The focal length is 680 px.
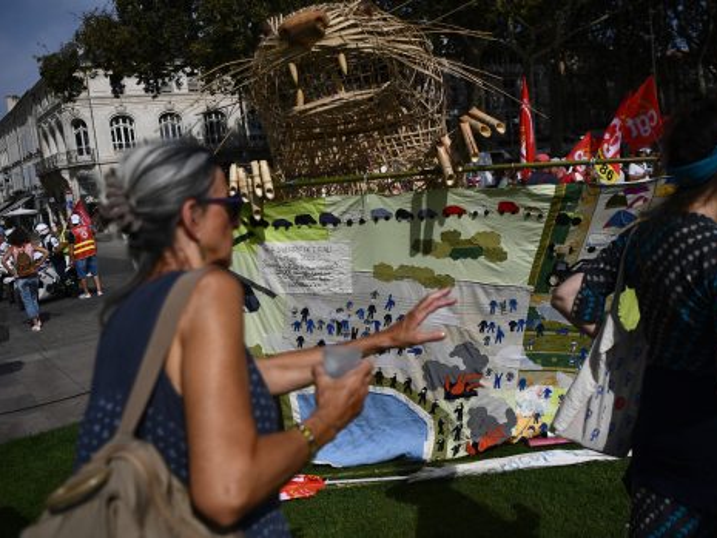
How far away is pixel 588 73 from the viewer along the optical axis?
117 feet

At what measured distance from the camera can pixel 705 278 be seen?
1694 millimetres

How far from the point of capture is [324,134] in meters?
4.12

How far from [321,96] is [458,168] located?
1.01 m

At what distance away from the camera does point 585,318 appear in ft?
7.09

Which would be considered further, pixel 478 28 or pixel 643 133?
pixel 478 28

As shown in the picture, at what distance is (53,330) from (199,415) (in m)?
10.3

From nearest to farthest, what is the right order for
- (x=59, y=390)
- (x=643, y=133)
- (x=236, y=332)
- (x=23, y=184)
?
(x=236, y=332), (x=59, y=390), (x=643, y=133), (x=23, y=184)

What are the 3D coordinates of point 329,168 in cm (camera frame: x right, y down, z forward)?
(-19, -64, 432)

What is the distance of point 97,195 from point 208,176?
364 mm

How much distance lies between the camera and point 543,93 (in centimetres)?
4667

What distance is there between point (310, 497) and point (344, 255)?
57.9 inches

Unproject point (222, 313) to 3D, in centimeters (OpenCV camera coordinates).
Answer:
(-26, 9, 130)

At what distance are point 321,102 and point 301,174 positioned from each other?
0.77m

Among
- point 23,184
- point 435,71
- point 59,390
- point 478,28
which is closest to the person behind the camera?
point 435,71

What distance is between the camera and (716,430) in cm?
177

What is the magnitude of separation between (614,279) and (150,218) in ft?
4.62

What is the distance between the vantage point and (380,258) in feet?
13.7

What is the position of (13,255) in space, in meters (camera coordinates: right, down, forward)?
(-5.40, -0.22, 10.54)

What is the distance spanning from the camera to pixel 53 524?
1285 millimetres

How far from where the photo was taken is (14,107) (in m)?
70.5

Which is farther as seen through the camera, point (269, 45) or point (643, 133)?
point (643, 133)
